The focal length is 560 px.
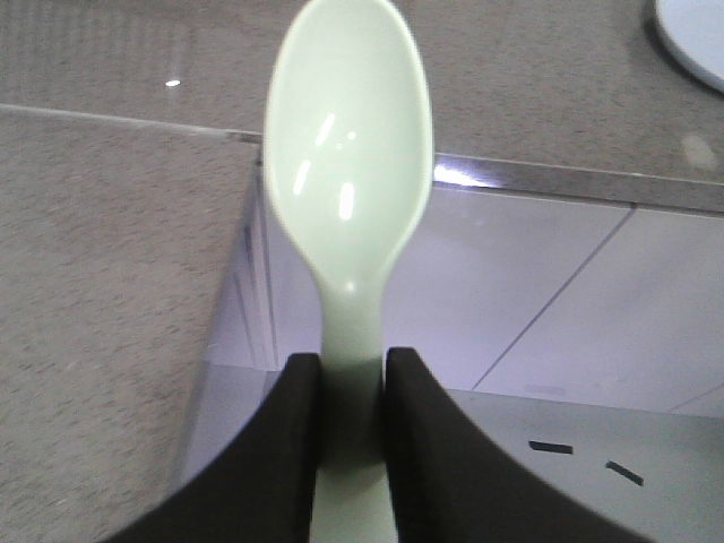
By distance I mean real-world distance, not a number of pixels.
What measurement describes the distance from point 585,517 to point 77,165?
515mm

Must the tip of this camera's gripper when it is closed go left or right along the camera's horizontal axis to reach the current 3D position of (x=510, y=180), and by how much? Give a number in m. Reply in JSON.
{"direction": "right", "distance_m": 0.158}

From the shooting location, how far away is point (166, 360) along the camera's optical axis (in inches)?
15.94

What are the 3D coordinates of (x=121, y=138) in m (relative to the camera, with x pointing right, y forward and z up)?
(-0.208, 0.512, 0.102)

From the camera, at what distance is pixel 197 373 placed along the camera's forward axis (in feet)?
1.319

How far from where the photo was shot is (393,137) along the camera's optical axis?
0.137 m

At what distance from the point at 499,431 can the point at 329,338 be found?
121.3 cm

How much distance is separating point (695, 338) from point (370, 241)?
2.919 ft

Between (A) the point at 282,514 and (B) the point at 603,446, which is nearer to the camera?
(A) the point at 282,514

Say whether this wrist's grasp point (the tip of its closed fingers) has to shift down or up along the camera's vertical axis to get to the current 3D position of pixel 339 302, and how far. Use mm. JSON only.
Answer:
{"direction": "up", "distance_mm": 21}

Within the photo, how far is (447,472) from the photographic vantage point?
7.4 centimetres

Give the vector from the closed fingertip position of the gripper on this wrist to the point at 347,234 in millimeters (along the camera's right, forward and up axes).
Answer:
(-1, 7, 33)

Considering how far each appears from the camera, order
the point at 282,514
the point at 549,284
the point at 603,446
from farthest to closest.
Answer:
the point at 603,446
the point at 549,284
the point at 282,514

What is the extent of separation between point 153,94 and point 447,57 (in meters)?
0.304

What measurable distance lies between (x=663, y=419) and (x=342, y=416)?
136.0cm

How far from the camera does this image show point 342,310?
0.101 metres

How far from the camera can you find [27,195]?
0.472m

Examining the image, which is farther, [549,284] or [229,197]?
[549,284]

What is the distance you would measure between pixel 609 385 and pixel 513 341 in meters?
0.269

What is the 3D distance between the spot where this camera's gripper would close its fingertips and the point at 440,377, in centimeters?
98.5

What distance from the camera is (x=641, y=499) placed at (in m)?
1.160

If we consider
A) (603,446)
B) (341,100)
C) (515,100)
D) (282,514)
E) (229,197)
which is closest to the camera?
(282,514)

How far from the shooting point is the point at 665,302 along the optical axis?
29.73 inches

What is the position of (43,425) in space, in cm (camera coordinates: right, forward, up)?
(-20.4, 37.5, -11.7)

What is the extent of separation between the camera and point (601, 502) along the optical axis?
3.788ft

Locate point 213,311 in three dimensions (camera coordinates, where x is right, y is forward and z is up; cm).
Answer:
(-10.5, 42.9, -4.8)
